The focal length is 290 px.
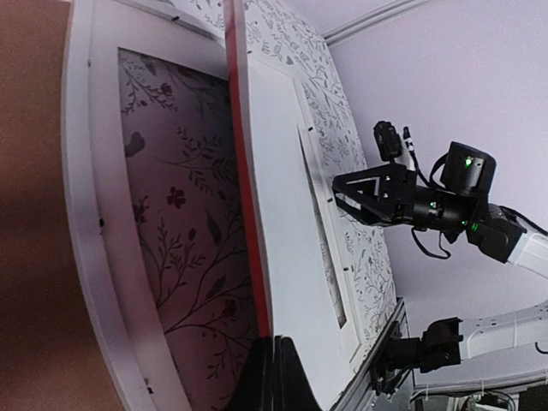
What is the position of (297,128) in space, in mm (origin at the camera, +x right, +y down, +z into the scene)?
(36, -102, 397)

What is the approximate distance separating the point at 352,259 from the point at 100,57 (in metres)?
0.422

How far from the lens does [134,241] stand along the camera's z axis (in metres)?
0.168

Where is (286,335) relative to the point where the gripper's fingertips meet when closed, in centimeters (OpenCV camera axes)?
(1.4, 7.9, 17.2)

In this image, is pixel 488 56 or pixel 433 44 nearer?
pixel 488 56

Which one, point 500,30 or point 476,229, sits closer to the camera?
point 476,229

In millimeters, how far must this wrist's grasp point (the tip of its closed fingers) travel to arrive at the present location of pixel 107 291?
107

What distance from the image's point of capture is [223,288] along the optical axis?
0.722 ft

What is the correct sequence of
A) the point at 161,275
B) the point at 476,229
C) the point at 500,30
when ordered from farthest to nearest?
1. the point at 500,30
2. the point at 476,229
3. the point at 161,275

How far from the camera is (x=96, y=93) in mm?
166

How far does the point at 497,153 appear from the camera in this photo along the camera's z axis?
0.523m

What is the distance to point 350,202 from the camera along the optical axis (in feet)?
1.457

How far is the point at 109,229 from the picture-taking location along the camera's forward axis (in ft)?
0.513

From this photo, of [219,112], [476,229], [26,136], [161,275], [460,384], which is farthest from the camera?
[460,384]

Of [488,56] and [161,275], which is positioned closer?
[161,275]

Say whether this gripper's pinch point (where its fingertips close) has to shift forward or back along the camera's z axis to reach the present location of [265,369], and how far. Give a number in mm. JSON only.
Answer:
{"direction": "back", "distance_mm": 22}

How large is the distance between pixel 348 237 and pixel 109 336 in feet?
1.253

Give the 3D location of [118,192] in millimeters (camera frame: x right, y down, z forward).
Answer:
(-97, -6, 168)

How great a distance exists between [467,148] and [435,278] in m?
0.424

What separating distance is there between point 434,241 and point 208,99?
60.5 centimetres

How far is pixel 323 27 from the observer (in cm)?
67.9

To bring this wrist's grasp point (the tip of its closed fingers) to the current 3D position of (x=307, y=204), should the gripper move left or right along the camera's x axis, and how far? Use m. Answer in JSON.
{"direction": "right", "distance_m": 0.045}

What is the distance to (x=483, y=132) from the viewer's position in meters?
0.540

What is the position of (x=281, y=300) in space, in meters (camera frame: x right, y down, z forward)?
(0.010, 0.097, 0.275)

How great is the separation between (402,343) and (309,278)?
0.299 metres

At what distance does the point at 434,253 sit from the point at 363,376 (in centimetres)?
37.0

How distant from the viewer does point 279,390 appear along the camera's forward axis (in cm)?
6.4
